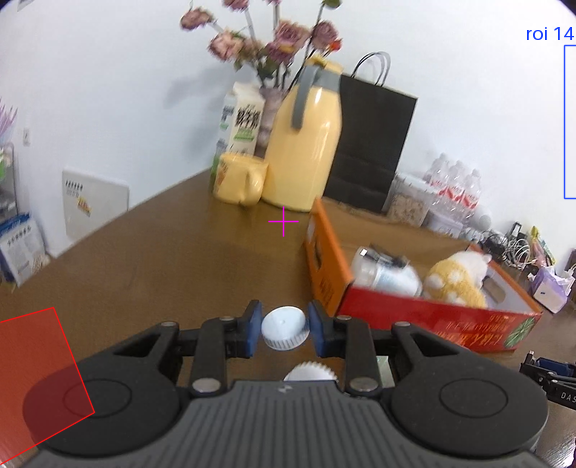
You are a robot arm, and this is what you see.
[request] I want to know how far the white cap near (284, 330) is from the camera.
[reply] The white cap near (284, 330) sits about 13.4cm away.
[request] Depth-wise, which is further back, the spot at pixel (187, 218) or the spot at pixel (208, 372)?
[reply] The spot at pixel (187, 218) is deeper.
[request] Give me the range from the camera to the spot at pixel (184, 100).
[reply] I'd say 70.6cm.
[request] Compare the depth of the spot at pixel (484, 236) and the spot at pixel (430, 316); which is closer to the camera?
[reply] The spot at pixel (430, 316) is the nearer one.
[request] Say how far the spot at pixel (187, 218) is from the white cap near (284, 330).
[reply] Roughly 30.8cm in a straight line.
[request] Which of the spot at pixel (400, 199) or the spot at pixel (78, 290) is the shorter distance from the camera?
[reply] I'd say the spot at pixel (78, 290).
